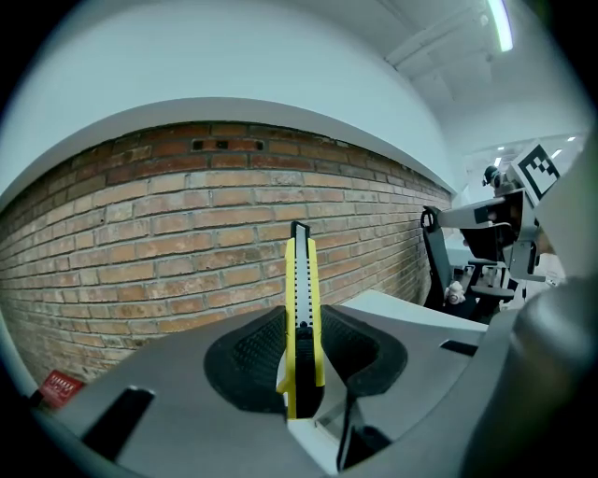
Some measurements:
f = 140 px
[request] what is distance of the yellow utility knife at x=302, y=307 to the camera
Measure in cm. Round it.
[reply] 10 centimetres
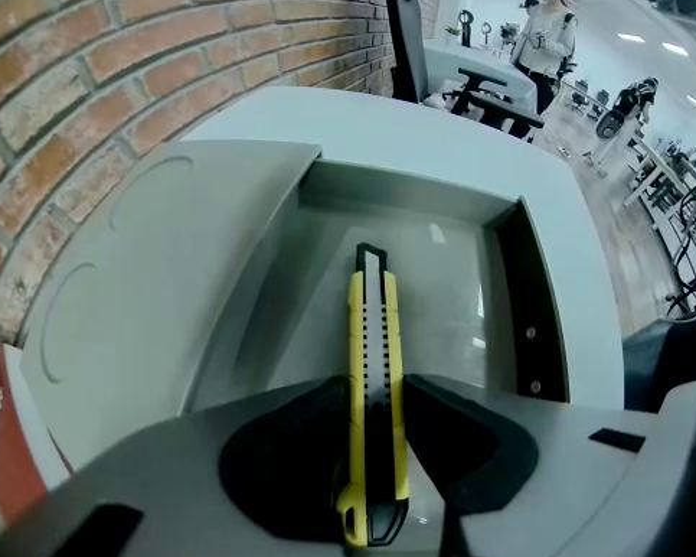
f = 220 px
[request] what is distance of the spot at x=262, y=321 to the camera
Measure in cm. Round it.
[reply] 13 centimetres
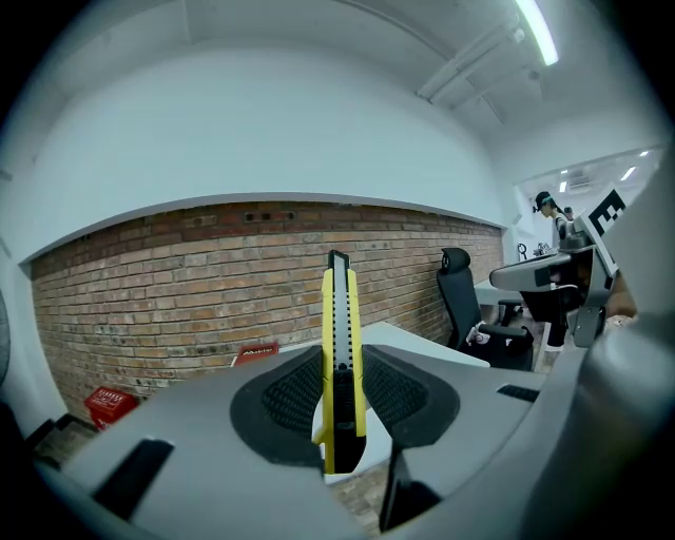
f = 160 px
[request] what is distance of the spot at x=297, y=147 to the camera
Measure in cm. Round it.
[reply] 58 centimetres
